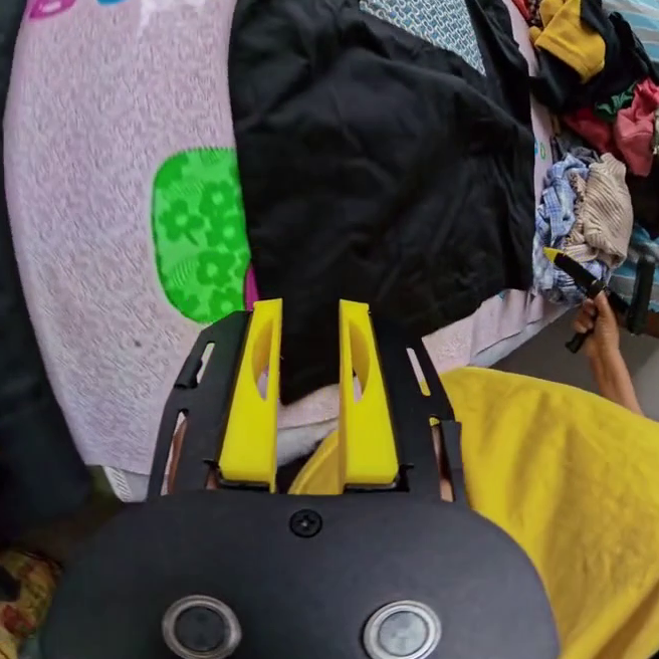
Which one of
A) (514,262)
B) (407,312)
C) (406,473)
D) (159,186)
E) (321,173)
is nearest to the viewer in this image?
(406,473)

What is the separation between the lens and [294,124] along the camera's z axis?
0.205 metres

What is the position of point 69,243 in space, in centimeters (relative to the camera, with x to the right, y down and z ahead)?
(-18.8, -6.0, 14.2)

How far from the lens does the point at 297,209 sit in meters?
0.234

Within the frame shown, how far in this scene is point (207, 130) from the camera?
17.0cm

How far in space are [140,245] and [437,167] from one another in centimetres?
35.1

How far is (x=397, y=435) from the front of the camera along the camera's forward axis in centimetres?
7.4

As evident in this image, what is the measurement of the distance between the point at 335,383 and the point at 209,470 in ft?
0.853

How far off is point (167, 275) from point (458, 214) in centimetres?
37.9

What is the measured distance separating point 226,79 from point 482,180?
401mm

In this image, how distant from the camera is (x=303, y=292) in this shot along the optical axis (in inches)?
10.31

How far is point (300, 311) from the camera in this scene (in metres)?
0.267

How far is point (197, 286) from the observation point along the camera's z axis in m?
0.205

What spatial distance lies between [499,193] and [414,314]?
0.984 ft

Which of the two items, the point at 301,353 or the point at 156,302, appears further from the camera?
the point at 301,353

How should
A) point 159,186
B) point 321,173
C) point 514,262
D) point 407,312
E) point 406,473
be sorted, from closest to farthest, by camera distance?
point 406,473, point 159,186, point 321,173, point 407,312, point 514,262

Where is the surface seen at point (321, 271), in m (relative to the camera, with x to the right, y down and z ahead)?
(-0.007, -0.055, 0.266)

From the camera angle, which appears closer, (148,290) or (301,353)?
(148,290)

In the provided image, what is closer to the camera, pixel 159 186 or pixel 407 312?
pixel 159 186

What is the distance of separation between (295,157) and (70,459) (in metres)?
0.342

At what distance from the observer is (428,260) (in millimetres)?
347

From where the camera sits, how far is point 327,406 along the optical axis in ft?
1.066

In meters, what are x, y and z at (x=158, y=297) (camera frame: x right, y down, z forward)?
(-0.127, -0.022, 0.183)
